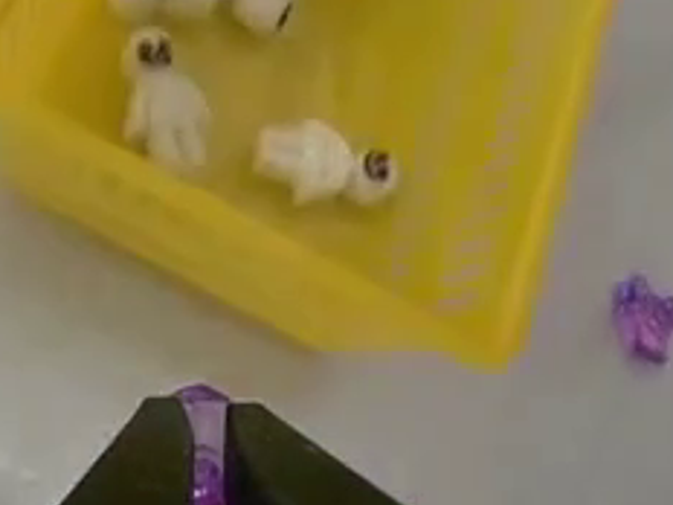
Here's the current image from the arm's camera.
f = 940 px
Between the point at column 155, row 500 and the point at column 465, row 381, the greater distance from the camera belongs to the point at column 465, row 381.
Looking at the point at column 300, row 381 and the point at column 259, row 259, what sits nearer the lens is the point at column 259, row 259.
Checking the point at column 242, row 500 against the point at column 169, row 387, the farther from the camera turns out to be the point at column 169, row 387.
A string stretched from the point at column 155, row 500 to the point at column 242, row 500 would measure 1.2 cm.
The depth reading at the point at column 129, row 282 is 20.6 cm.
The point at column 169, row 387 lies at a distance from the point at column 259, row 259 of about 4.8 cm.
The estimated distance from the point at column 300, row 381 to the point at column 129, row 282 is 4.6 cm.
